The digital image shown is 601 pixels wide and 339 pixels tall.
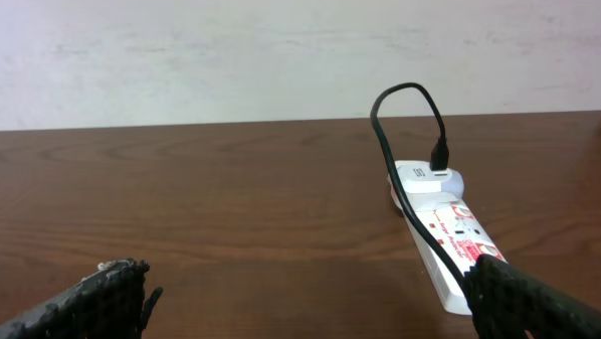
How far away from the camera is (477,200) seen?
39.3cm

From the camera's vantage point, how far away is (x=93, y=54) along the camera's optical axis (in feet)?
1.839

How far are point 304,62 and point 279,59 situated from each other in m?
0.042

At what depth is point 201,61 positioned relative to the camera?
0.566 meters

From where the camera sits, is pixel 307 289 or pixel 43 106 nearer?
pixel 307 289

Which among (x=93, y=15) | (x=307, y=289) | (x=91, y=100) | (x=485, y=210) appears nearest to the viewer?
(x=307, y=289)

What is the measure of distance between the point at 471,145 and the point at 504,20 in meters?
0.212

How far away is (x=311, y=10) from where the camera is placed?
522mm

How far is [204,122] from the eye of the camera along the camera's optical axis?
624mm

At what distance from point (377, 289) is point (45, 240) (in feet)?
1.195

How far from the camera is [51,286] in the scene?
12.08 inches

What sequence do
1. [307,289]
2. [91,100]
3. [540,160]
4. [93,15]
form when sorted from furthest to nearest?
[91,100]
[93,15]
[540,160]
[307,289]

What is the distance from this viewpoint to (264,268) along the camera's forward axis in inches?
12.44

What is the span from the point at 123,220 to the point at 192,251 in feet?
0.370

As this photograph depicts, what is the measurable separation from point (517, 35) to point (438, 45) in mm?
126

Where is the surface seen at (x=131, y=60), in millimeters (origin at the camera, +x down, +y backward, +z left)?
(-190, -566, 296)

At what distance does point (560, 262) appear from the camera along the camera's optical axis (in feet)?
1.008

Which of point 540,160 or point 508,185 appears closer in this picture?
point 508,185

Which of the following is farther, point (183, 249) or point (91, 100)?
point (91, 100)

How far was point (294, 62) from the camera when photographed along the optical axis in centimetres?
56.4

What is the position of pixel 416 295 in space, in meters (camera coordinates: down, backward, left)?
(0.109, -0.282, -0.101)

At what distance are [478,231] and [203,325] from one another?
26.5 centimetres

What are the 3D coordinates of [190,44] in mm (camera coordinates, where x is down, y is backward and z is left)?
(-211, -551, 186)
